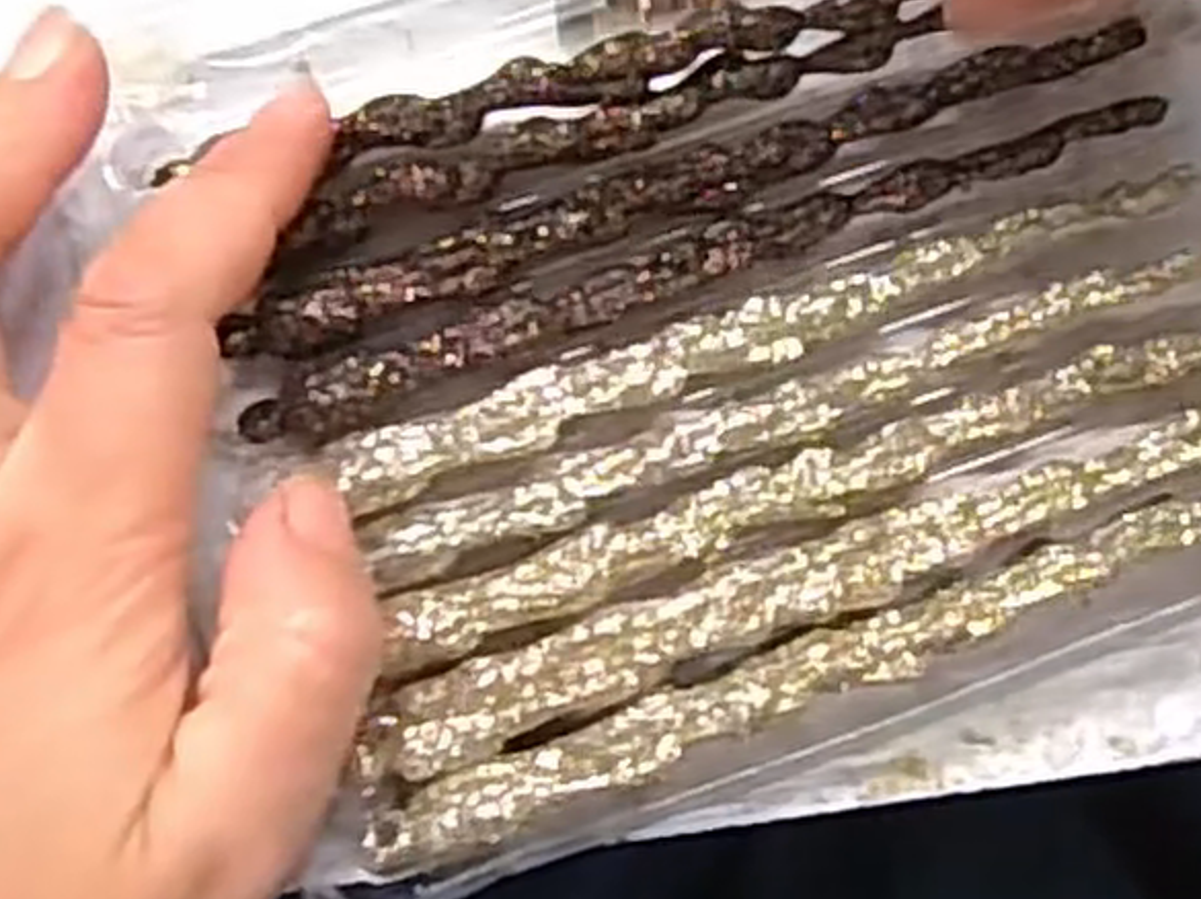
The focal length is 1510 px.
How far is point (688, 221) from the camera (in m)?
0.235
